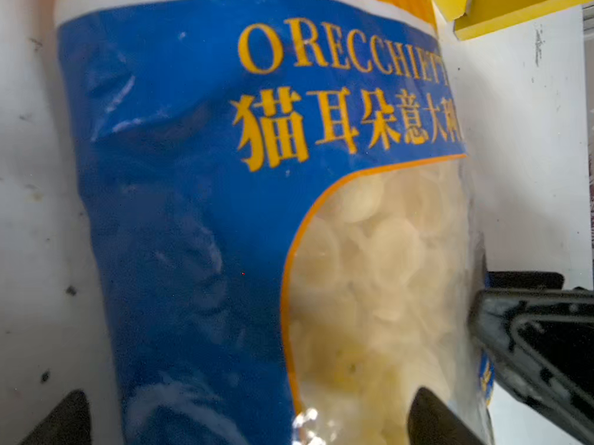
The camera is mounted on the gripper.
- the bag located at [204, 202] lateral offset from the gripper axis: Left 0.3 inches.
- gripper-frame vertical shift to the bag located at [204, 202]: Up 1.8 inches.
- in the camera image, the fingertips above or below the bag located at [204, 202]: Below.
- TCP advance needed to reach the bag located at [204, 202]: 0.5 inches.
